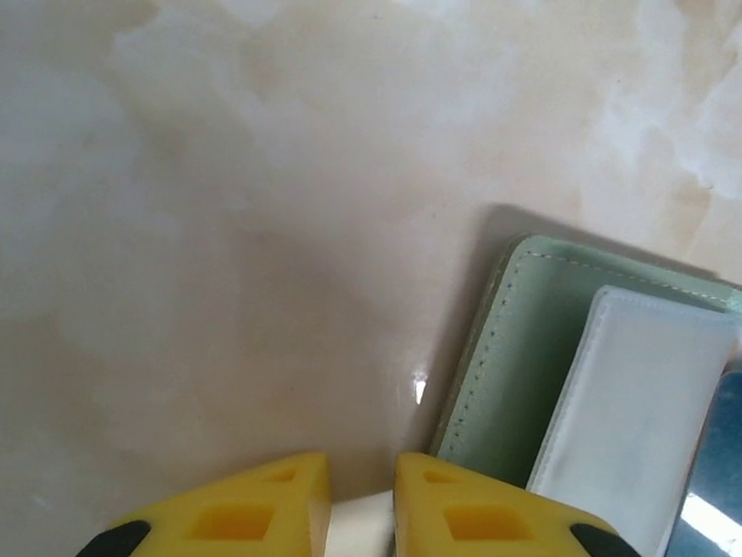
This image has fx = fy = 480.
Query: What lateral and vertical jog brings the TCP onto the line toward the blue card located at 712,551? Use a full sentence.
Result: For a straight-on approach to the blue card located at 712,551, shift the end effector 8.7 cm right and 3.6 cm down.
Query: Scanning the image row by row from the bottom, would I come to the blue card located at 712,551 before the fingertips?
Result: Yes.
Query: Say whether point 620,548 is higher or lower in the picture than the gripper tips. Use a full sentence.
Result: In the picture, point 620,548 appears lower than the gripper tips.
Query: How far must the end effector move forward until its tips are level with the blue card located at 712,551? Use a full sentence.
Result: The gripper's remaining advance to be level with the blue card located at 712,551 is 1.0 cm.
